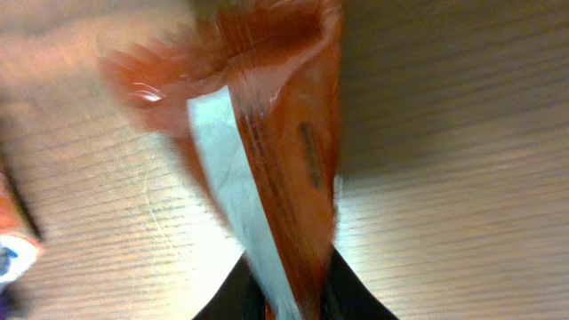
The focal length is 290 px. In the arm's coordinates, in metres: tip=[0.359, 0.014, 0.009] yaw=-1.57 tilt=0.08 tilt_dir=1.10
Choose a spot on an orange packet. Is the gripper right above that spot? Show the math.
Orange packet: at (253, 61)
Going straight down, the gripper lands at: (285, 229)
Error right in the picture ≈ -0.009 m
Error up in the picture ≈ 0.062 m
Picture right, in the arm's axes = (cos(yaw), sin(yaw)) = (cos(-1.57), sin(-1.57)) = (0.001, -1.000)
Picture up, in the arm's axes = (-sin(yaw), cos(yaw)) = (1.000, 0.001)
Move = error right * picture right + error up * picture up = -0.009 * (0.001, -1.000) + 0.062 * (1.000, 0.001) = (0.062, 0.009) m
Target = tip + move = (0.359, 0.014) + (0.062, 0.009) = (0.421, 0.023) m
Distance to move = sqrt(0.062^2 + 0.009^2) = 0.063 m
Lined up (within 0.02 m)? 0.063 >= 0.02, so no
